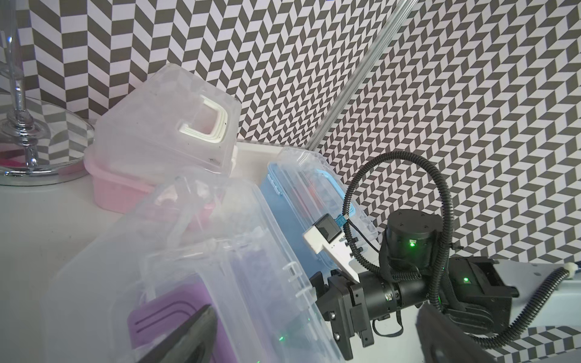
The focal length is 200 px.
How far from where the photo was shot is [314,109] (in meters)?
0.76

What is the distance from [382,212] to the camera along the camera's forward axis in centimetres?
73.3

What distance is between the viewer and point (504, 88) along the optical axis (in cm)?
51.0

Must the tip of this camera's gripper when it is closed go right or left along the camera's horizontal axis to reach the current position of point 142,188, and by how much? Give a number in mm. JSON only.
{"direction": "left", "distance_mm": 216}

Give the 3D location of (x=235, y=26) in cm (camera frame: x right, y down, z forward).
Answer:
(-13.7, -31.2, 41.3)

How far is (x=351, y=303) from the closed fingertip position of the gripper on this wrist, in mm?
171

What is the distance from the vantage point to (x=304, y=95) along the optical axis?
675 mm

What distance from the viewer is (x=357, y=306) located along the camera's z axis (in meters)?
0.23

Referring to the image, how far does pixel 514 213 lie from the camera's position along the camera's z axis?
0.52 meters

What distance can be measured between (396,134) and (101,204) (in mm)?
743

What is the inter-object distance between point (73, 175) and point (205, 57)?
0.30m

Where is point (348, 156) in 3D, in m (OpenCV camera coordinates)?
(0.179, -0.123, 0.791)

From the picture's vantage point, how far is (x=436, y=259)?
236 millimetres

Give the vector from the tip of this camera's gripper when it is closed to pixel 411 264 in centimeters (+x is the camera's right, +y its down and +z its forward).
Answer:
(13.1, 3.3, 15.1)

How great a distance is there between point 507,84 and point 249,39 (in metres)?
0.63

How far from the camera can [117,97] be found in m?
0.38

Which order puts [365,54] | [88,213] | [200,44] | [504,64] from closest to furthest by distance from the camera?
1. [88,213]
2. [200,44]
3. [504,64]
4. [365,54]

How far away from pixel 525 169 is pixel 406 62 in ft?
1.39

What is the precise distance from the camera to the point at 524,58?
485 millimetres

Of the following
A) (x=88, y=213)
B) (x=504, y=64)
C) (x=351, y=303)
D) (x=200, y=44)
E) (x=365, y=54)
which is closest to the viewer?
(x=351, y=303)

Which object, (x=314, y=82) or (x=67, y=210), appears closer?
(x=67, y=210)

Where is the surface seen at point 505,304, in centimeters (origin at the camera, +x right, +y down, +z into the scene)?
(22.0, 11.7, 22.0)

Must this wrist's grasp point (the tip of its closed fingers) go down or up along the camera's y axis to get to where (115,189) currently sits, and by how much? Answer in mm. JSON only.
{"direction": "up", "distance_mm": 51}

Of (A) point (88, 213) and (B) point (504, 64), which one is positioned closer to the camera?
(A) point (88, 213)

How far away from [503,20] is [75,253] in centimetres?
93.3

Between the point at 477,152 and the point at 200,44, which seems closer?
the point at 200,44

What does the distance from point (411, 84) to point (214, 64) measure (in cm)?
57.3
